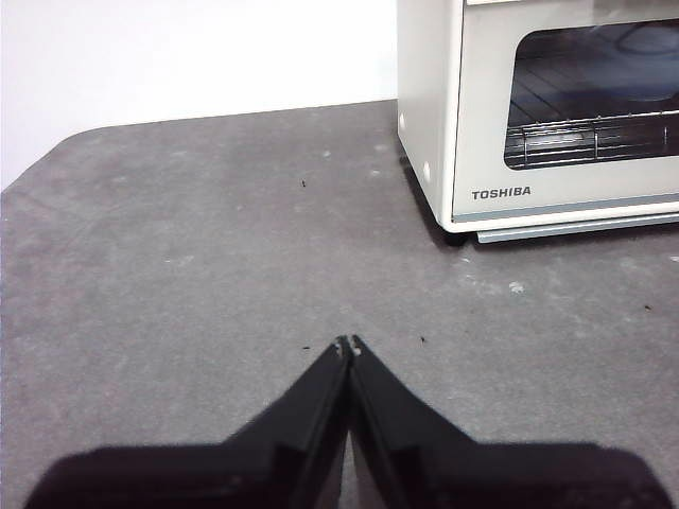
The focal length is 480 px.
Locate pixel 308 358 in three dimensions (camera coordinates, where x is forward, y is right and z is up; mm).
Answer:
(290, -23, -63)

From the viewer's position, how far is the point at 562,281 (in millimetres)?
332

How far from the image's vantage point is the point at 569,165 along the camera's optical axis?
330 millimetres

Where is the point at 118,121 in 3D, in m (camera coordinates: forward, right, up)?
(0.701, -0.331, 0.194)

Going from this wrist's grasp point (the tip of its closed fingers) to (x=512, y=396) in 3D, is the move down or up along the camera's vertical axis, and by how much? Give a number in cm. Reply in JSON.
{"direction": "down", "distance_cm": 4.5}

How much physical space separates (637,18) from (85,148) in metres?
0.63

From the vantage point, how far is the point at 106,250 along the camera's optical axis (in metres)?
0.41

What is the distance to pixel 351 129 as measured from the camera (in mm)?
621

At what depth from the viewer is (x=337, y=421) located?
101mm

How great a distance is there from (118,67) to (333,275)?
1.663 feet

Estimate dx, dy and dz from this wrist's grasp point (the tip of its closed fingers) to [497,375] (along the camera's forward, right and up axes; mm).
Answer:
(145, 82, -38)

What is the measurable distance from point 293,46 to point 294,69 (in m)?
0.03

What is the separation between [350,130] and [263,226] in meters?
0.24

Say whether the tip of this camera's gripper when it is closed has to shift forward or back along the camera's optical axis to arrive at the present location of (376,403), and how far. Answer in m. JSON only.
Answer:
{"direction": "back", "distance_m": 0.032}

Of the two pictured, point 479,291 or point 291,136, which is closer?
point 479,291

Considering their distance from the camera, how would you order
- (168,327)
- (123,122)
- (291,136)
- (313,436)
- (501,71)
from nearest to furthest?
(313,436)
(501,71)
(168,327)
(291,136)
(123,122)

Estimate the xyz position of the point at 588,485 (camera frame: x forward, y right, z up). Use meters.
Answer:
(0.051, 0.025, -0.024)

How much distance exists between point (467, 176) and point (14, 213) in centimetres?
44.9

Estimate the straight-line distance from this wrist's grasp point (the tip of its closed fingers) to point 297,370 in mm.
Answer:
167

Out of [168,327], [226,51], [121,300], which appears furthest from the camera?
[226,51]

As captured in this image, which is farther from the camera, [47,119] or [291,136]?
[47,119]

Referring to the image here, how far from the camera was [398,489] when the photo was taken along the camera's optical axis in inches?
2.58

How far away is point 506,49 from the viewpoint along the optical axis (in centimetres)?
28.2

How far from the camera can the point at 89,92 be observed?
2.219 feet

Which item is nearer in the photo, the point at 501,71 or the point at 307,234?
the point at 501,71

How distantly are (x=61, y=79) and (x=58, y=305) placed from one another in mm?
454

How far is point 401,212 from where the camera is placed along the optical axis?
16.92 inches
